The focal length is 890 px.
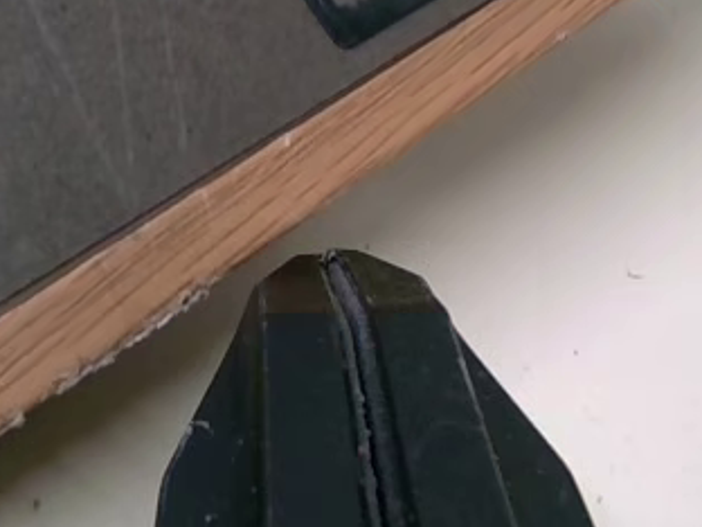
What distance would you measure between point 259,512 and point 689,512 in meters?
0.089

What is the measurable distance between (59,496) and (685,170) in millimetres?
115

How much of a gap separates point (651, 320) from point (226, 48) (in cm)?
7.9

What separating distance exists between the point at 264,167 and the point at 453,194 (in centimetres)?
4.9

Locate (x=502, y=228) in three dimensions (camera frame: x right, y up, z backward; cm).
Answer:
(2.4, 0.6, -14.5)

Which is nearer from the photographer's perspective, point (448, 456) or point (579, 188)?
point (448, 456)

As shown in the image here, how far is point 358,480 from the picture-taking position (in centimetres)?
6.5

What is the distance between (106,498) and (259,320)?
45mm

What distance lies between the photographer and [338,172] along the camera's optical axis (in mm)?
110

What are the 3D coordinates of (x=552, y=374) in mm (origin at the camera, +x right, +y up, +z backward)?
(29, -16, -136)

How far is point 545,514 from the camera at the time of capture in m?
0.066

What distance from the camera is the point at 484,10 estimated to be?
0.417ft

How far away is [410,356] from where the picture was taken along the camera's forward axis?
73 mm

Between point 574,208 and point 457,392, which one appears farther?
point 574,208

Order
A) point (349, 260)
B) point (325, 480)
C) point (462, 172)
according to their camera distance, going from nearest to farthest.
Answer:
point (325, 480) → point (349, 260) → point (462, 172)

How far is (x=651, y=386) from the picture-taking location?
0.453 ft

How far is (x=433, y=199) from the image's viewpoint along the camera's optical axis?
0.476 feet

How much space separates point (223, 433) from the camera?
0.071m

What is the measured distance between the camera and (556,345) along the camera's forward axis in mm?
138

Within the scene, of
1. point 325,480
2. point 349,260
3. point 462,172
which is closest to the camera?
point 325,480

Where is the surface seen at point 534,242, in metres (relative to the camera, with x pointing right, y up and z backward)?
(0.029, 0.004, -0.145)
